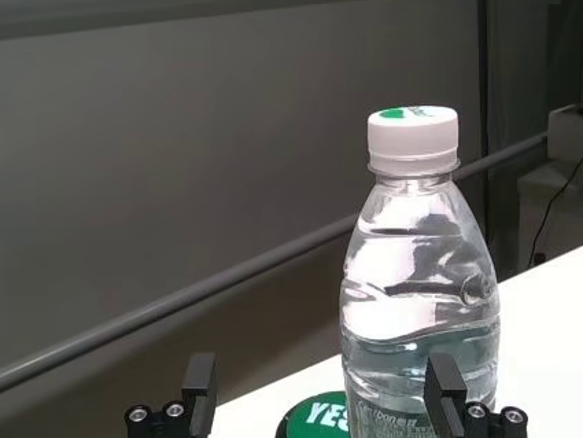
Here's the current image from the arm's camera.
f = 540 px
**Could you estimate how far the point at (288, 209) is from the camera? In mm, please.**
964 mm

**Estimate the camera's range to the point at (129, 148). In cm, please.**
76.1 cm

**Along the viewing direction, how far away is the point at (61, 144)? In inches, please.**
27.6 in

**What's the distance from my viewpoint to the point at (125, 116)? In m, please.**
0.747 m

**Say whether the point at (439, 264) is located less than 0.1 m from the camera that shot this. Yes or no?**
No

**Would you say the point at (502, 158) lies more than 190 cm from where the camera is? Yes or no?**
No

